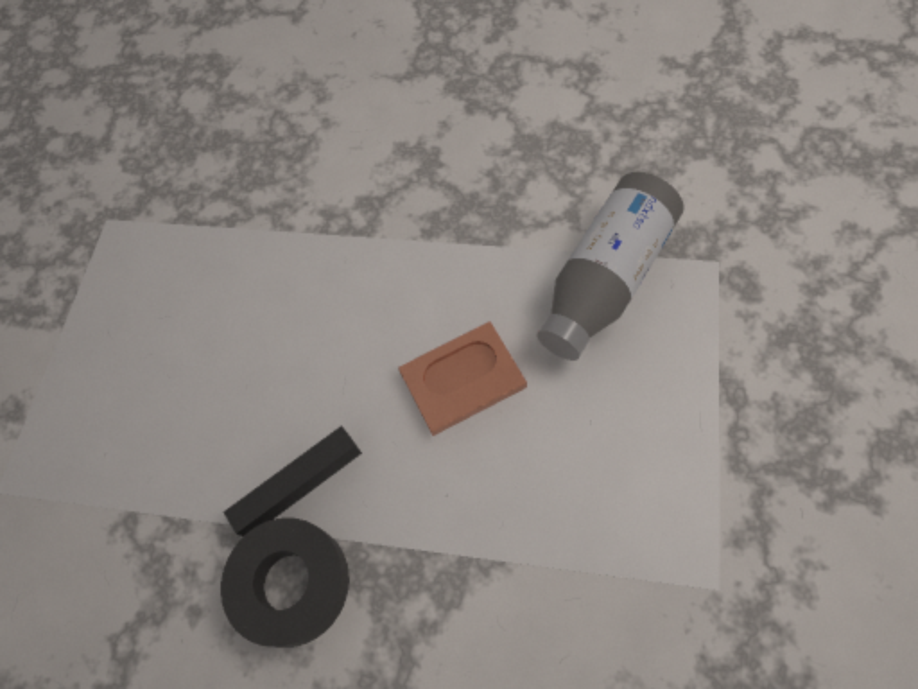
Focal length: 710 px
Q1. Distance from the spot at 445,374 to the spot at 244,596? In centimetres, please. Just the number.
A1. 17.6

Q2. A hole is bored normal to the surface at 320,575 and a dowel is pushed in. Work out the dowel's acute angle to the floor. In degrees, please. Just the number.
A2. 90

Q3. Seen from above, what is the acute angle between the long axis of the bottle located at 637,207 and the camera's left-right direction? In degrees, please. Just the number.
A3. 57

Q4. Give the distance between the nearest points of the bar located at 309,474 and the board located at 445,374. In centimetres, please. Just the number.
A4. 4.4

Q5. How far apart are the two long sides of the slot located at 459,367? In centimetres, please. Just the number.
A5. 2.5

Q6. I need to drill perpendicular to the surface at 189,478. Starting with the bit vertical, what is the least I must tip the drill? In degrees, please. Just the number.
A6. 0

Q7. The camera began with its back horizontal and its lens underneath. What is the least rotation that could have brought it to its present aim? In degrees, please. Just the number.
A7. 25

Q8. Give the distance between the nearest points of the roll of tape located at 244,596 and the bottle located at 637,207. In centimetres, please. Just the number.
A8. 17.3

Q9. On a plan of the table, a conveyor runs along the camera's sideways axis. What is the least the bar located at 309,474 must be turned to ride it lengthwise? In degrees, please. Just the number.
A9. 37

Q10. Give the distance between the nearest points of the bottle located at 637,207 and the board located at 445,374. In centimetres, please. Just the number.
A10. 2.0

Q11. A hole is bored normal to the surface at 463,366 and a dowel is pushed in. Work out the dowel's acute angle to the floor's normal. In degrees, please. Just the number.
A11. 0

